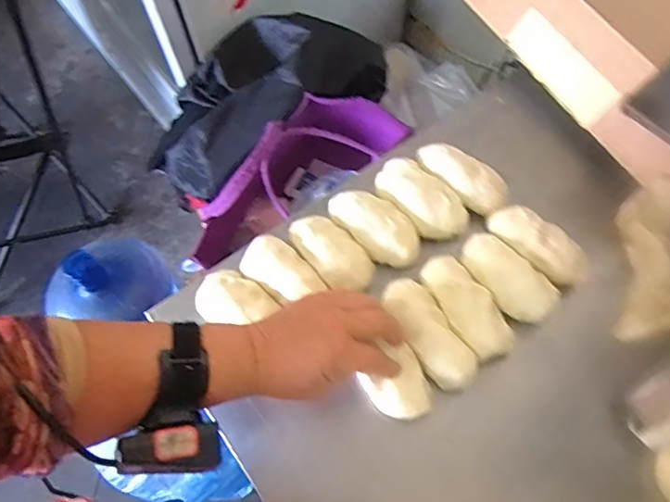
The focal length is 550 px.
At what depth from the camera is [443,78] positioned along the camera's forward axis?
1069 millimetres

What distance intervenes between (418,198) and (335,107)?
1.083 ft

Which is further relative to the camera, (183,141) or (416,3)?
(416,3)

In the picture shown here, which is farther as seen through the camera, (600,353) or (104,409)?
(600,353)

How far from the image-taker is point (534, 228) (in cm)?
50.8

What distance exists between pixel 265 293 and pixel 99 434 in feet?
0.624

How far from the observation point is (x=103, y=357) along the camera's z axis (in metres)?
0.361

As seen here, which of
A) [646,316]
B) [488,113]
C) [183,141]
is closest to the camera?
[646,316]

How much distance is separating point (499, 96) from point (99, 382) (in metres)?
0.500

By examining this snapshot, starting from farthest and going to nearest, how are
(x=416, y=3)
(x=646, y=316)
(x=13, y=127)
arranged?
(x=13, y=127)
(x=416, y=3)
(x=646, y=316)

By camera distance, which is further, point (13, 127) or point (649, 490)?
point (13, 127)

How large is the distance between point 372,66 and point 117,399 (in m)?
0.728

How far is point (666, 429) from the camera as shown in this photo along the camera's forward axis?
419 millimetres

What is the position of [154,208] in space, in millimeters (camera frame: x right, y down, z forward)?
(-504, -117, 1527)

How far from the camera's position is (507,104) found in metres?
0.615

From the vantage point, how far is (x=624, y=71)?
0.561 m

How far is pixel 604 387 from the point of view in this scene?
51.2cm

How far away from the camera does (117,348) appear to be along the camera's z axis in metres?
0.370

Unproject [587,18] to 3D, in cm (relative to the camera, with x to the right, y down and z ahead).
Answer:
(26.6, -24.5, 58.2)

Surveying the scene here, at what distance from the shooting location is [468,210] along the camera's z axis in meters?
0.546

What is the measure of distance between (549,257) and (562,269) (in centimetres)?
1.7

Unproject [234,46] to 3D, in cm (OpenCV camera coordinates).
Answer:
(-16.9, -34.6, 92.8)

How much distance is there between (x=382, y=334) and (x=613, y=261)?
29.1cm
